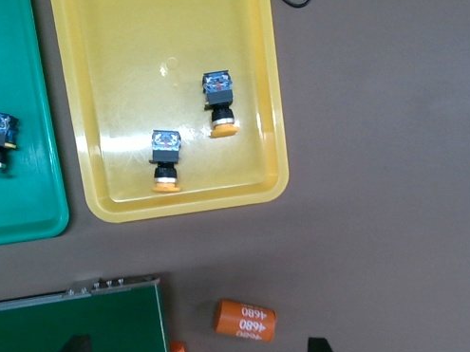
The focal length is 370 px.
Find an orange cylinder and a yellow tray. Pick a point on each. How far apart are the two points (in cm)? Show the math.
Orange cylinder: at (238, 320), depth ~ 49.0 cm
Yellow tray: at (140, 45), depth ~ 47.3 cm
Gap in the image plane ~ 38.3 cm
Depth gap = 49.0 - 47.3 = 1.7 cm
Distance = sqrt(gap in the image plane**2 + depth gap**2) = sqrt(38.3**2 + 1.7**2) = 38.3 cm
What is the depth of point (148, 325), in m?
0.449
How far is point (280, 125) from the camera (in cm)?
48.2
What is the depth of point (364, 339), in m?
0.561
